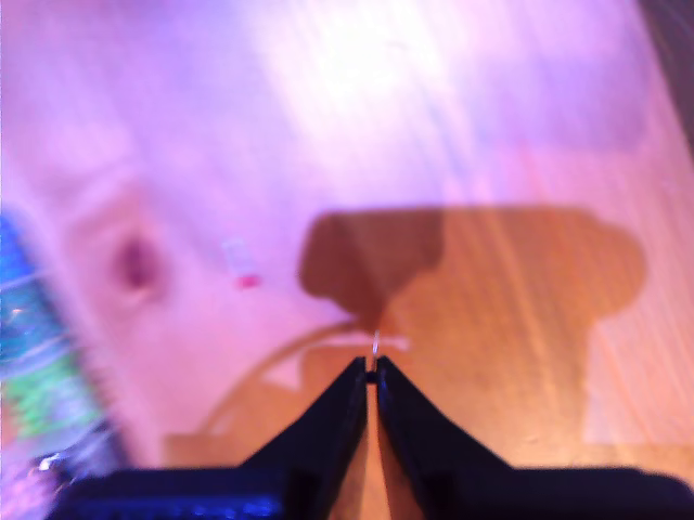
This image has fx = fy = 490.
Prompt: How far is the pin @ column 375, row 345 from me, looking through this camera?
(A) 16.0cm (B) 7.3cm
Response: A

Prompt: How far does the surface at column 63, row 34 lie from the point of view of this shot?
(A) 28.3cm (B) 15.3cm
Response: B

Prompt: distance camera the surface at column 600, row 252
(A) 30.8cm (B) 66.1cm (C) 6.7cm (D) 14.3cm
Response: D

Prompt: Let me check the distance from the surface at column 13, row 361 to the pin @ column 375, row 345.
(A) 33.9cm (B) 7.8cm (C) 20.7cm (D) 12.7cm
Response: D

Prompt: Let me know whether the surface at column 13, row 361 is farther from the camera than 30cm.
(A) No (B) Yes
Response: A

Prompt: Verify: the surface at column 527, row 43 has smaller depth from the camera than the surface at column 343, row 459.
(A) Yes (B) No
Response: B

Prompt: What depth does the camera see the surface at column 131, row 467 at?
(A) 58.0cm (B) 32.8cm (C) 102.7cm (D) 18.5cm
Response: D

